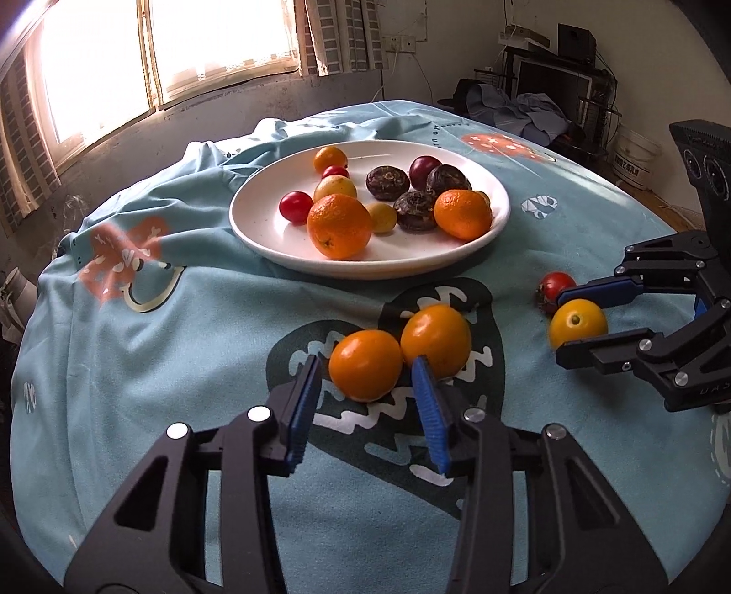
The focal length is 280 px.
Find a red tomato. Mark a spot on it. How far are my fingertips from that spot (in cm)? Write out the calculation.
Where the fingertips would meet: at (365, 363), depth ≈ 13.1 cm
Red tomato: at (295, 205), depth ≈ 22.9 cm
Forward = object depth − fingertip depth = 22.9 − 13.1 = 9.8 cm
Right of the fingertips ≈ -6.0 cm
Down from the fingertips ≈ -10.7 cm
Distance = √(forward² + right² + down²) = √(9.8² + (-6.0)² + (-10.7)²) = 15.7 cm
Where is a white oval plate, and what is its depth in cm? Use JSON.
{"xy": [250, 201], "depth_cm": 24.7}
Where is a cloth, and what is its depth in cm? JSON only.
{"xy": [534, 118], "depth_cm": 81.3}
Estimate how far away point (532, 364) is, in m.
0.144
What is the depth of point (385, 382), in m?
0.128
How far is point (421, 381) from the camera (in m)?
0.102
